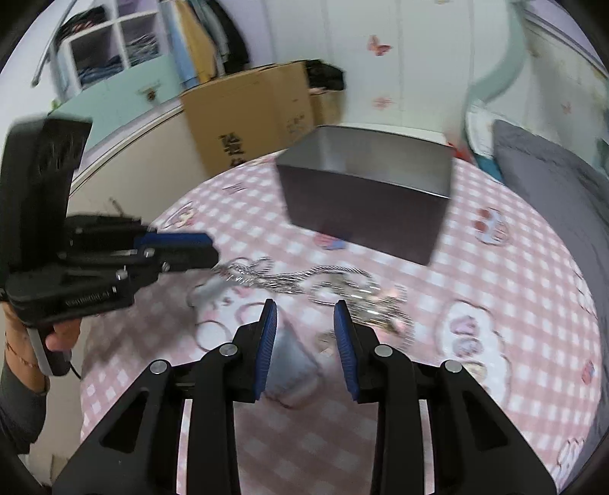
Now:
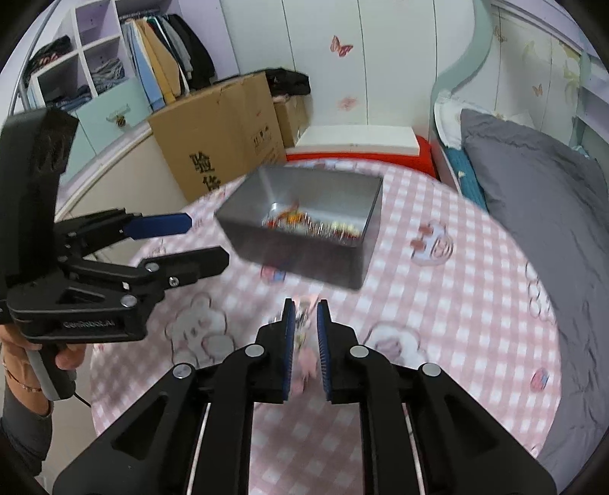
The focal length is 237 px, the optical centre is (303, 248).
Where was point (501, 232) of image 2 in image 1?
[548, 226]
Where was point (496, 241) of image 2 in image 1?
[546, 234]
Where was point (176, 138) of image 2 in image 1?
[208, 117]
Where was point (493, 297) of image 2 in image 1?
[549, 285]
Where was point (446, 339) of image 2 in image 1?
[516, 322]
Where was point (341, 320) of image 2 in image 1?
[414, 294]
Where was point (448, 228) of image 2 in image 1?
[504, 215]
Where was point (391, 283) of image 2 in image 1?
[460, 260]
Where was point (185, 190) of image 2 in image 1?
[210, 171]
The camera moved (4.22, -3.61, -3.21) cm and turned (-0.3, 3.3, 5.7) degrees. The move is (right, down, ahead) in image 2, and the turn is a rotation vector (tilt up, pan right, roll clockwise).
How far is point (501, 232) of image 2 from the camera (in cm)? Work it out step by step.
Same point in image 1: (548, 226)
Lens distortion: too large to triangulate
Depth by eye ≈ 21.7 cm
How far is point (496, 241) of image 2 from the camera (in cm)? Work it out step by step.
Same point in image 1: (546, 234)
Lens distortion: too large to triangulate
Depth by eye ≈ 21.0 cm
